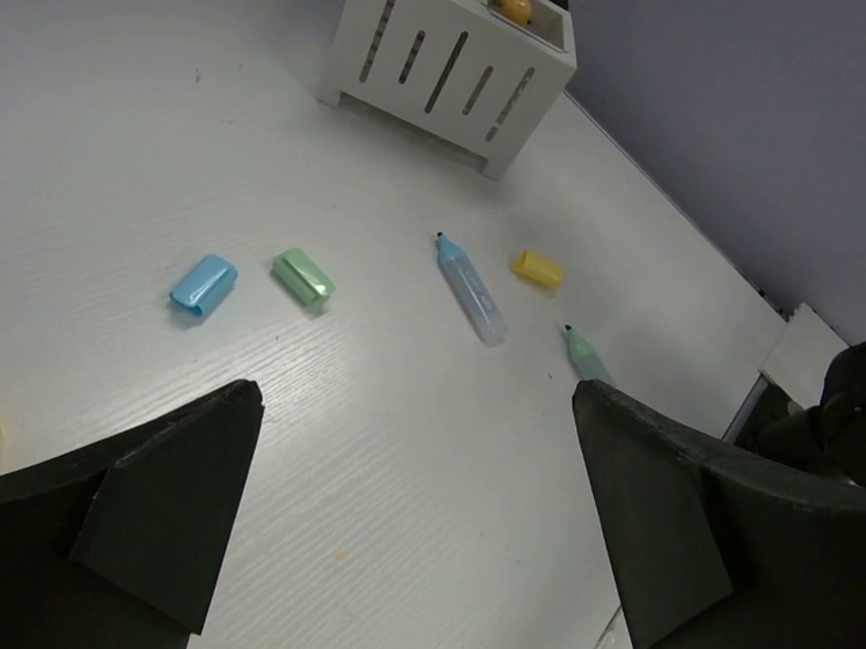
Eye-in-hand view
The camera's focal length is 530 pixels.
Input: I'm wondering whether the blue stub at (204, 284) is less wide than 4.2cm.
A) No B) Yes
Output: B) Yes
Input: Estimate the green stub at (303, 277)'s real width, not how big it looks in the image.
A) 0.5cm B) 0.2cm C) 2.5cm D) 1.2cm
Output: C) 2.5cm
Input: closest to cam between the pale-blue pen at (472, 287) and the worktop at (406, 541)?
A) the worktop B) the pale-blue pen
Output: A) the worktop
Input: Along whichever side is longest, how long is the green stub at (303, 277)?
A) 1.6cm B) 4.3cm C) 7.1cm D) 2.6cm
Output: B) 4.3cm
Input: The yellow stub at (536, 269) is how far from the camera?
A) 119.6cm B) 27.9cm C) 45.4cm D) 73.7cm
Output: C) 45.4cm
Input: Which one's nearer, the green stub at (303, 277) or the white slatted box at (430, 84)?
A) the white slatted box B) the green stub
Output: B) the green stub
